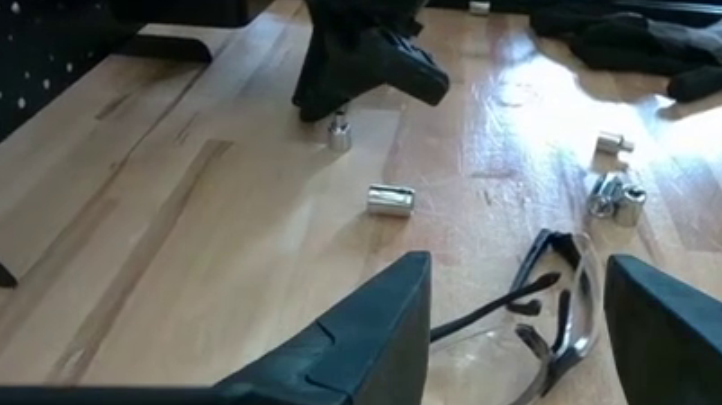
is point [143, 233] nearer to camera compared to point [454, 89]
yes

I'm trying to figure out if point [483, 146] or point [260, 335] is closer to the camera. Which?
point [260, 335]

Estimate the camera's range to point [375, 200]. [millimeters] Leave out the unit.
346

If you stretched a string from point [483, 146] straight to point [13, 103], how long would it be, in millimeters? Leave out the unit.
300

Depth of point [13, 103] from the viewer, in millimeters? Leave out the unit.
391

